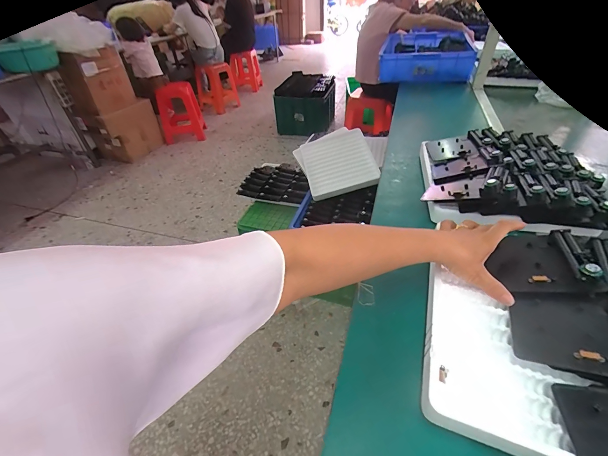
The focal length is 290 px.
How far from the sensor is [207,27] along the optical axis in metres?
2.21

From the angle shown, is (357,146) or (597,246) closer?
(597,246)

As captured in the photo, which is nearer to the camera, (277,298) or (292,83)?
(277,298)

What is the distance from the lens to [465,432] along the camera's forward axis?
0.958 ft

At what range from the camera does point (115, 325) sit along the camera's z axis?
0.545ft

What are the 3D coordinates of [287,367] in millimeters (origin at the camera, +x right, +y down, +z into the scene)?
(-61, 533, 1105)

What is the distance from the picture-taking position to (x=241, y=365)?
1.13 metres

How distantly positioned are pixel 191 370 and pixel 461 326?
0.33 meters

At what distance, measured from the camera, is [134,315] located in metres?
0.18

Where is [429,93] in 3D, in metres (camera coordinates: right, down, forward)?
(0.560, -0.602, 1.295)

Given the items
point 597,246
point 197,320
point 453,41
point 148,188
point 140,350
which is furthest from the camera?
point 148,188

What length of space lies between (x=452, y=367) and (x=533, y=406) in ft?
0.27

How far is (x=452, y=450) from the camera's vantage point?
0.976ft

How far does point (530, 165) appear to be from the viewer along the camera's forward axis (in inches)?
22.45

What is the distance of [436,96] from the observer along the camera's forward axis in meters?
1.31

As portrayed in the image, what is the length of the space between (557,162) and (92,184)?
9.309 feet

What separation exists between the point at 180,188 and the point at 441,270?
2237 mm

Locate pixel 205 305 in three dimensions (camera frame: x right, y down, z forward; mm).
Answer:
(-73, 57, 215)

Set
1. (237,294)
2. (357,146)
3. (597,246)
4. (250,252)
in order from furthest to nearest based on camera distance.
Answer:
1. (357,146)
2. (597,246)
3. (250,252)
4. (237,294)

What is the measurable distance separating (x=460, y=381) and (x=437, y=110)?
1323mm

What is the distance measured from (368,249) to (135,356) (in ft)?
0.79

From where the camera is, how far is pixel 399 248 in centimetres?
35.3

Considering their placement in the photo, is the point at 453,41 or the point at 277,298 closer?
the point at 277,298
